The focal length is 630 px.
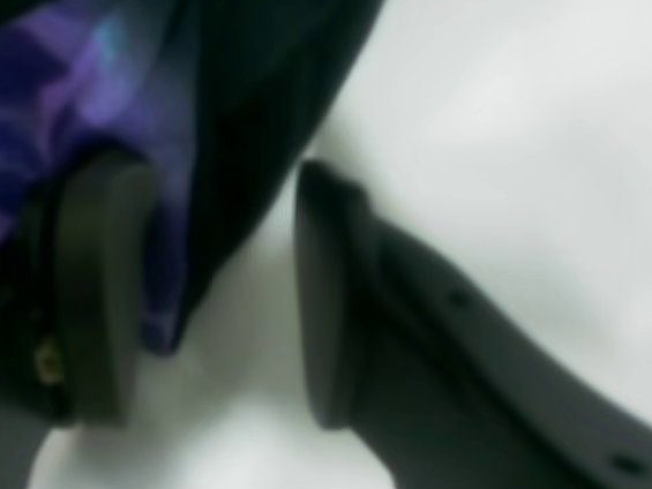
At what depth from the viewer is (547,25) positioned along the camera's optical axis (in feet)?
0.468

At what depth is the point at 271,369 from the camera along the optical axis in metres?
0.147

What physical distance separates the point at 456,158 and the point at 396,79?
2.2cm

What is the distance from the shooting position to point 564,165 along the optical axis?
147 millimetres

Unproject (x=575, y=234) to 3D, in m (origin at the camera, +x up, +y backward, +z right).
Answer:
(0.002, -0.149, 0.053)

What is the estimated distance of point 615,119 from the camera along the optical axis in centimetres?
14.5

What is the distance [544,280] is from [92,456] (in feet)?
0.366

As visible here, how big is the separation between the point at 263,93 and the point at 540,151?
62 mm

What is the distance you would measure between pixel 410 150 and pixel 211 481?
0.294 ft

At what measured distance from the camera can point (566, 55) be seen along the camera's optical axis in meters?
0.143

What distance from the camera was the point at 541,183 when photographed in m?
0.147

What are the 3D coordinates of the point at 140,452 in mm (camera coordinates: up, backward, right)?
(-50, -147, -45)

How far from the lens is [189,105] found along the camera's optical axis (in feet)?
0.399

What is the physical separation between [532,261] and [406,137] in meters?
0.039

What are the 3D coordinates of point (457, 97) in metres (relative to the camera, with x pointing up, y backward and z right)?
(0.032, -0.144, 0.027)

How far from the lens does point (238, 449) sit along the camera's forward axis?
0.148m

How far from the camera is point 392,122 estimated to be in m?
0.145
